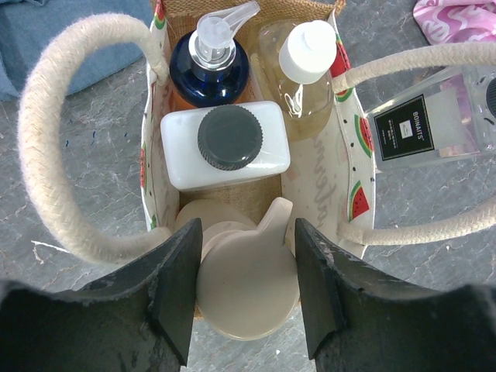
1. Does the end effector have to travel left to line up with the pink-purple cloth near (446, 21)?
[A] No
[B] Yes
A
2. How far do I shift left or right to line up with the canvas bag near (329, 176)?
[A] right by 2.7 inches
[B] left by 2.7 inches
A
3. lateral offset of the white bottle near (229, 143) from the gripper fingers (inches)?
Left by 0.4 inches.
4. By how much should the gripper move forward to bring its tips level with the white bottle near (229, 143)?
[A] 6.7 inches
[B] 1.6 inches
[C] 3.2 inches
B
